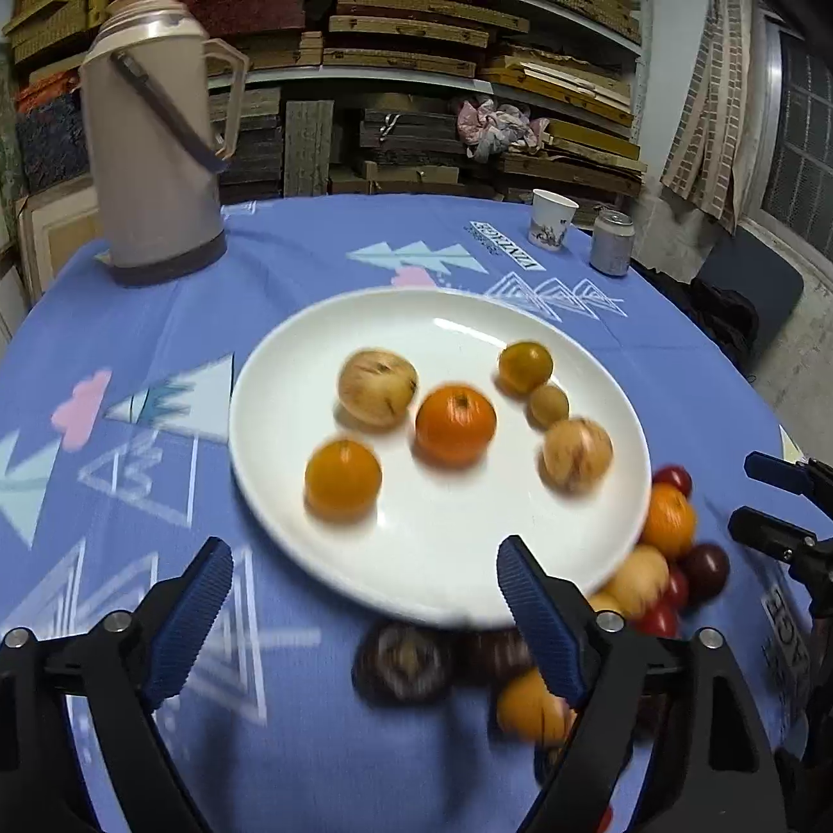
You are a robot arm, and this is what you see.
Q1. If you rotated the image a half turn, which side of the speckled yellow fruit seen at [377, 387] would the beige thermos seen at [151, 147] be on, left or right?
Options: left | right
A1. right

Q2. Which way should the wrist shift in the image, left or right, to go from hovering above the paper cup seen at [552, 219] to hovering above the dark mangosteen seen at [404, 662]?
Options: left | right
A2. left

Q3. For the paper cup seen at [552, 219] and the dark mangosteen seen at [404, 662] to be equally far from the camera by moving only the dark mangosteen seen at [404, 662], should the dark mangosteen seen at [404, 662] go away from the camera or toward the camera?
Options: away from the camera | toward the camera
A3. away from the camera

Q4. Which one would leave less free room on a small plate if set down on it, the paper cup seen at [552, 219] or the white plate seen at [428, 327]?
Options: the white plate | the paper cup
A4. the white plate

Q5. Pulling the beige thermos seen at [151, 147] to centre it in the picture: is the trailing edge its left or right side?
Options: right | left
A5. left

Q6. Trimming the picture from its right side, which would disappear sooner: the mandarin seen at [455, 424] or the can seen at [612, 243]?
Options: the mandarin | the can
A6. the can

